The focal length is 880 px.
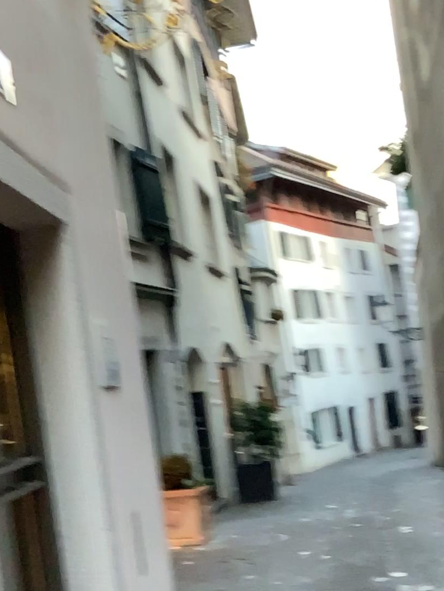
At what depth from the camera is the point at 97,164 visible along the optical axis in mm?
4560

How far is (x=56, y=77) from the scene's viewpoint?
12.9 ft

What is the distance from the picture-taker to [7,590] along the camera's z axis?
3351 mm

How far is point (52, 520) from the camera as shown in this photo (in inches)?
141

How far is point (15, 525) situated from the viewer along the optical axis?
141 inches

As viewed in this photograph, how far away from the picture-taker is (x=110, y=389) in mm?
4038

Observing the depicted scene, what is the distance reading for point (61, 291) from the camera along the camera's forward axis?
12.1 ft

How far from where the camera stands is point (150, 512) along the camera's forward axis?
4438 millimetres
